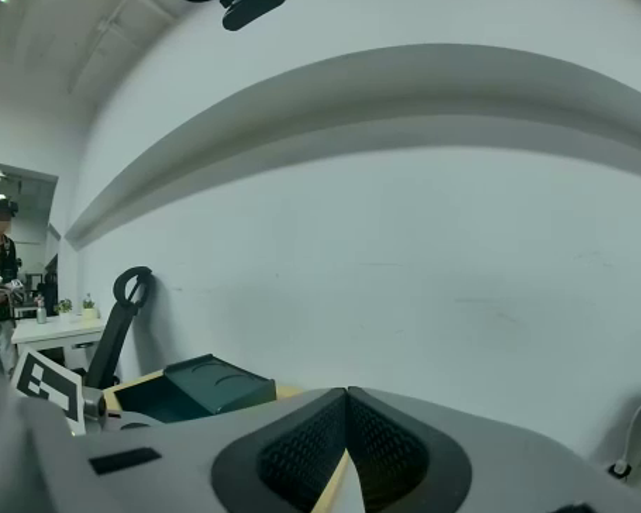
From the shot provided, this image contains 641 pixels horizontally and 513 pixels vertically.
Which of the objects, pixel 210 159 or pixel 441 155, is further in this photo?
pixel 210 159

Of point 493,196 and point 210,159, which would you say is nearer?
point 493,196

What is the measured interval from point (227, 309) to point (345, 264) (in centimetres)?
38.9

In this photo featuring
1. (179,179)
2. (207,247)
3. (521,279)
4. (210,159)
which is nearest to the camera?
(521,279)

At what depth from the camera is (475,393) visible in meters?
0.334

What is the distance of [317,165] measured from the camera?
1.799 ft

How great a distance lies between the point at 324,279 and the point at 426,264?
234mm

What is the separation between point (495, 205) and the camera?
0.374 m

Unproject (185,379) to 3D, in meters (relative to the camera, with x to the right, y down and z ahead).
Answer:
(-0.304, 0.258, 0.382)

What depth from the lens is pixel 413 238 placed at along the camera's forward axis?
0.435 metres

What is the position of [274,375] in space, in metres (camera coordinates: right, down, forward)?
(-0.135, 0.324, 0.528)

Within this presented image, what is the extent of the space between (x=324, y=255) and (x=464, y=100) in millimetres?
543

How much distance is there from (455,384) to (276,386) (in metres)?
0.451

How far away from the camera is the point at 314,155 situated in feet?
1.824

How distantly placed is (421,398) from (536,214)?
0.492 m

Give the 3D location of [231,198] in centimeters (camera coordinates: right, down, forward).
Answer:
(-28.0, -18.7, 65.4)

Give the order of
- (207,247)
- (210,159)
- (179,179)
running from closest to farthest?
(207,247) → (210,159) → (179,179)

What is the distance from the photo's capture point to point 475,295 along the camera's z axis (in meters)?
0.369

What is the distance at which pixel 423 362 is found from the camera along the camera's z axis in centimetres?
39.1

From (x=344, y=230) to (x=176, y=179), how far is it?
0.772 metres

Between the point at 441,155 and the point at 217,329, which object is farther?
the point at 217,329

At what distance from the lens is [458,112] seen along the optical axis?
1.391 feet

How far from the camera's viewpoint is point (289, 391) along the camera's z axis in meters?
0.483
